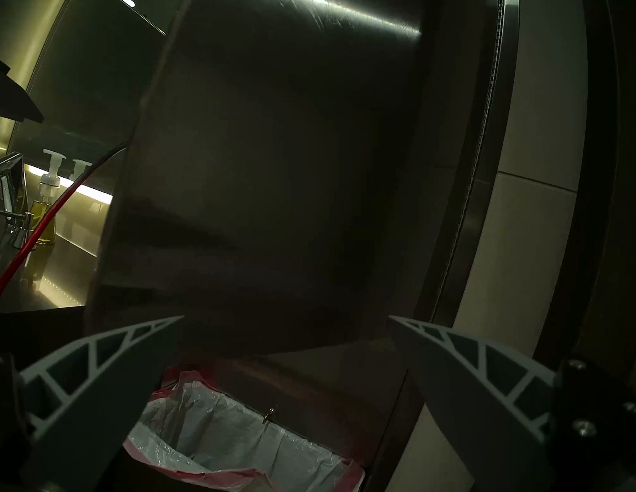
What distance is the point at (466,399) from the camera at, in cm? No need to be exact. Spell it out. -> Eight centimetres.
Camera-to-point at (327,468) range, in cm? No need to be exact. Spell it out. -> Forty-eight centimetres.
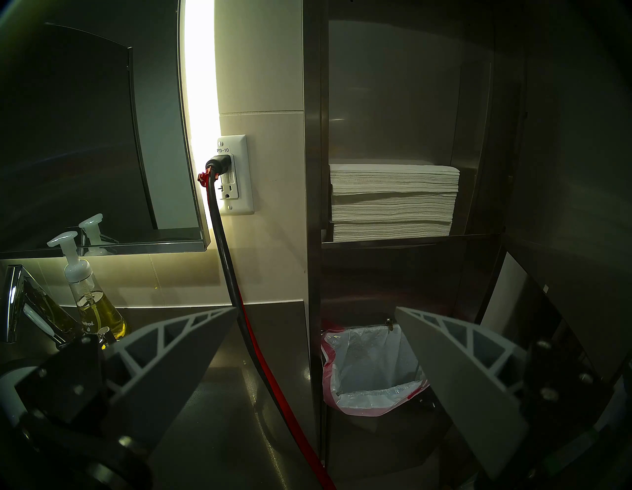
What distance is the point at (503,335) from the camera at, in cm? No need to be exact. Spell it out. -> Sixty-one centimetres.
Camera-to-point at (332,70) range, in cm? No need to be exact. Spell it out. -> Thirty-one centimetres.
